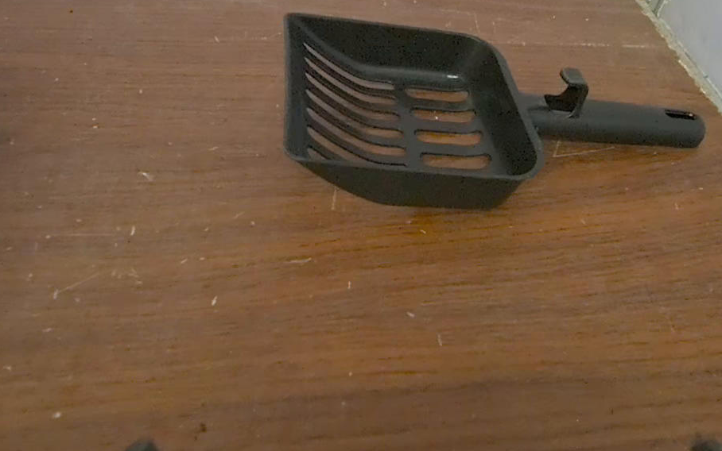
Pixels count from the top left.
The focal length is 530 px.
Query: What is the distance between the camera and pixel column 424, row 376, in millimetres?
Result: 193 mm.
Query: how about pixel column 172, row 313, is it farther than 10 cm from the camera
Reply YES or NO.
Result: YES.
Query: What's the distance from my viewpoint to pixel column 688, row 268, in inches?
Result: 8.9 in.
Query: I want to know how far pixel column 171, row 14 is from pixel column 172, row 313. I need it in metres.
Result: 0.195 m.
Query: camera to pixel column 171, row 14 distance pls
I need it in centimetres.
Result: 32.5 cm.
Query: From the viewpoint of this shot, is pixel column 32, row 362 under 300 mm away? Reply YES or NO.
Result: YES.
